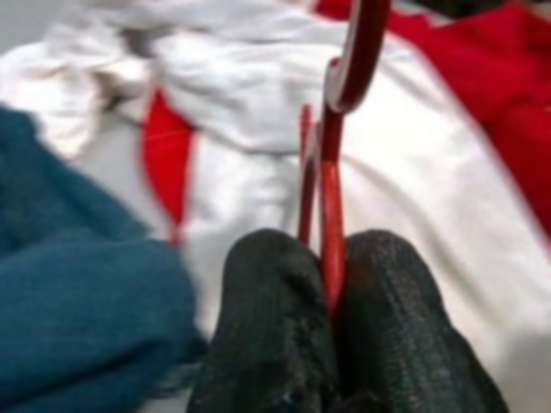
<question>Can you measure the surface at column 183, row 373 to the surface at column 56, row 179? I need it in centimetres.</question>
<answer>14.4 cm.</answer>
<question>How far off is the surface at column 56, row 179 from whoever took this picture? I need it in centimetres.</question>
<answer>33.7 cm.</answer>
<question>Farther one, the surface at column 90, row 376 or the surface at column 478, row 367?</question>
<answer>The surface at column 90, row 376.</answer>
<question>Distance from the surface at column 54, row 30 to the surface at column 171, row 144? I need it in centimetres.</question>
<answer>19.5 cm.</answer>
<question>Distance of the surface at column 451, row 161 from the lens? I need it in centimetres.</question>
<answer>36.2 cm.</answer>
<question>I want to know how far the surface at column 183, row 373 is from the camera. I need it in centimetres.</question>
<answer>25.5 cm.</answer>
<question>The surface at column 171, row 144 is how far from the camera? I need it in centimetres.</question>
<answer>40.5 cm.</answer>
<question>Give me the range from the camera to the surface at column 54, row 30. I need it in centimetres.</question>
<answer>51.8 cm.</answer>
